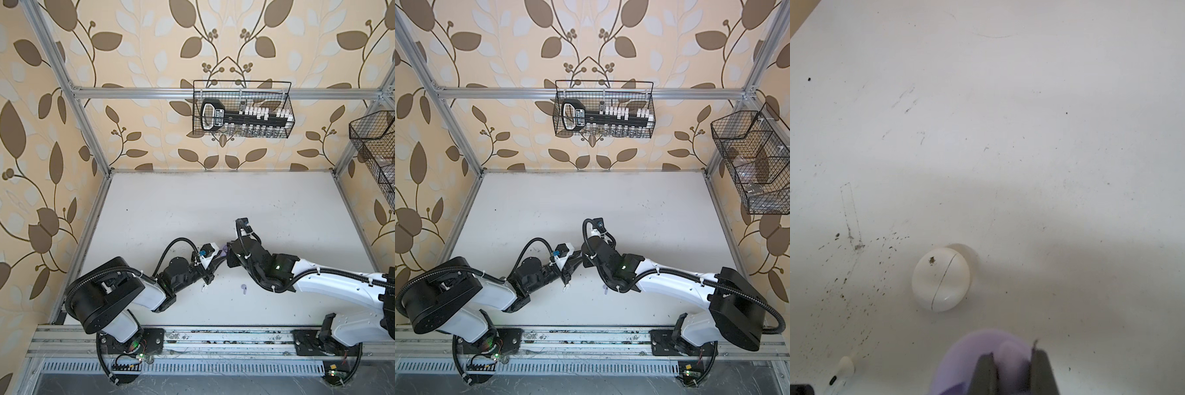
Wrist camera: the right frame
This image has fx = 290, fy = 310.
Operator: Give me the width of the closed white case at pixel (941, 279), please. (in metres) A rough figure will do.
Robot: 0.05 metres.
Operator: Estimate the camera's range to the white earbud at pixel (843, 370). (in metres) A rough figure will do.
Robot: 0.24 metres.
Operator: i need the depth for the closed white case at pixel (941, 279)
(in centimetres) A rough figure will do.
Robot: 24 centimetres.
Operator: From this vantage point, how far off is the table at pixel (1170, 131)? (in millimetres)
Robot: 275 millimetres.
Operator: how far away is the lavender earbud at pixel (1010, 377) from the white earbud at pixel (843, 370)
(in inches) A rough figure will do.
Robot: 8 inches.
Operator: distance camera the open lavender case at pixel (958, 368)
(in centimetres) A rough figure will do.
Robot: 11 centimetres.
